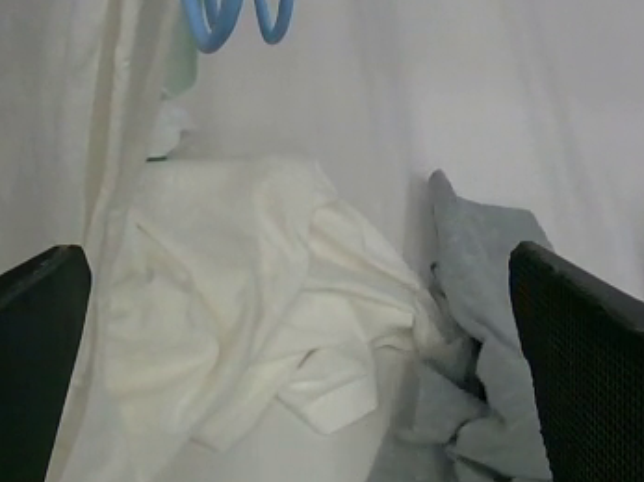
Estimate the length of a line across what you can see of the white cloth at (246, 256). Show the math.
True size ≈ 15.1 cm
Endpoints: (220, 162), (288, 407)
Size in pixels = sqrt((288 - 220)^2 + (407 - 162)^2) = 254 px
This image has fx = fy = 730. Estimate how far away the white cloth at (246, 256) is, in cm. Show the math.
Depth = focal length * true size / size in pixels = 730 * 15.1 / 254 = 43.4 cm
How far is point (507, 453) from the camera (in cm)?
42.4
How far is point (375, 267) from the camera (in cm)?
46.5
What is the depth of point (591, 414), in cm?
10.7
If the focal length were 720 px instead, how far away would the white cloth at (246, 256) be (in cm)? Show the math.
Depth = focal length * true size / size in pixels = 720 * 15.1 / 254 = 42.8 cm
